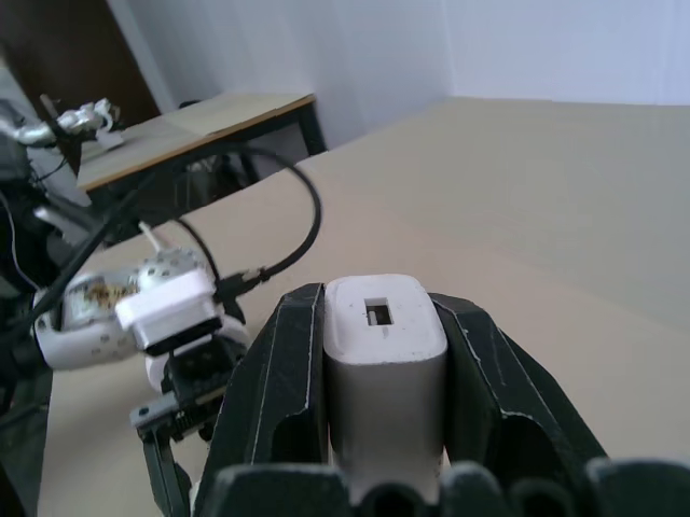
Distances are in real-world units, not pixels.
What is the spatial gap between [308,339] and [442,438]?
0.108 feet

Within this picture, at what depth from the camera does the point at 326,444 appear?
0.220 feet

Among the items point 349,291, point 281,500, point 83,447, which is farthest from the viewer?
point 83,447

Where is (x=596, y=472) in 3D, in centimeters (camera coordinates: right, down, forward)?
(3.0, 2.5, 4.9)

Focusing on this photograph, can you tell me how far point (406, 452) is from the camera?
0.079 m

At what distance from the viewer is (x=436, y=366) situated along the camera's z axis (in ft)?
0.235

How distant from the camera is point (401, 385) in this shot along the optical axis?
7.2cm

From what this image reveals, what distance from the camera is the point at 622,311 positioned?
29.0 cm

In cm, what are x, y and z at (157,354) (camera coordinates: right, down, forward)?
(-10.0, 5.4, 23.4)

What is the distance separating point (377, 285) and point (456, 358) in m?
0.025

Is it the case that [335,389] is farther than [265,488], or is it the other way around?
[335,389]

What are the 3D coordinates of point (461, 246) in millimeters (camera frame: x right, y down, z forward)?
(118, -11, 416)

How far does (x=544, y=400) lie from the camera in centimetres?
6.2

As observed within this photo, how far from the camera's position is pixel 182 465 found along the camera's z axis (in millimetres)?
264

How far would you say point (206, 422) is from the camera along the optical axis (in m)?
0.258

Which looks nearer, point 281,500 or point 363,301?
point 281,500

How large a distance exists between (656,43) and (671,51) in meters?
0.021

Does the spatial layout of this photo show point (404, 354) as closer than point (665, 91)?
Yes

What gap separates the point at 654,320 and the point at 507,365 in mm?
282

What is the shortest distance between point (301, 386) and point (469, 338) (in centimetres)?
2.9

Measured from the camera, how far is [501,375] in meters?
0.063

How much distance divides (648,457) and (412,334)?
0.702 feet

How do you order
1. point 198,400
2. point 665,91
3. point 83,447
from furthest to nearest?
1. point 665,91
2. point 83,447
3. point 198,400
